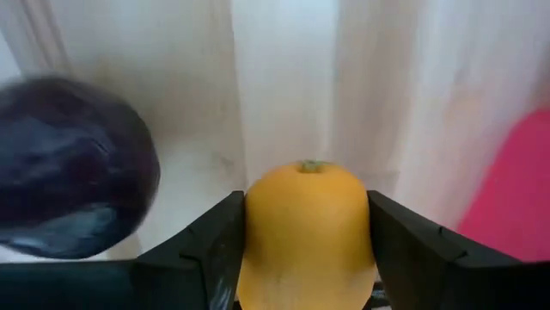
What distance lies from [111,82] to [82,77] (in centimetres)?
1.2

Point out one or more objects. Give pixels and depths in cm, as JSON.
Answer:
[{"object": "yellow-orange fruit", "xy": [307, 228], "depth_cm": 8.4}]

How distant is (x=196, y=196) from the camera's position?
154 millimetres

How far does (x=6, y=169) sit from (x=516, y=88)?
22.2 centimetres

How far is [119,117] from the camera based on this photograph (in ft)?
0.342

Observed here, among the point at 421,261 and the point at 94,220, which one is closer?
the point at 421,261

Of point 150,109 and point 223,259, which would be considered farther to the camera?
point 150,109

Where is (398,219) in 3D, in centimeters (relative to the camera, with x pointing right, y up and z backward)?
(3.4, -1.8, -7.9)

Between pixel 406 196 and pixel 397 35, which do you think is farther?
pixel 406 196

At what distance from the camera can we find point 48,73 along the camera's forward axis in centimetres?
11.5

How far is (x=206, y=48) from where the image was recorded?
4.69 inches

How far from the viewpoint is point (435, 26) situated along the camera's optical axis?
5.01 inches

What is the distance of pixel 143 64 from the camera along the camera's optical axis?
11.8 centimetres

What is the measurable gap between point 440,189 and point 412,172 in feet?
0.090

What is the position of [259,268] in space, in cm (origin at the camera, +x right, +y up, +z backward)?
(-0.6, -3.5, -8.9)

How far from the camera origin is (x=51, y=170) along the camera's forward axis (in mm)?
85

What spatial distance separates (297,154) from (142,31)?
90 mm

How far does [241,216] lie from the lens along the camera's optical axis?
93 millimetres
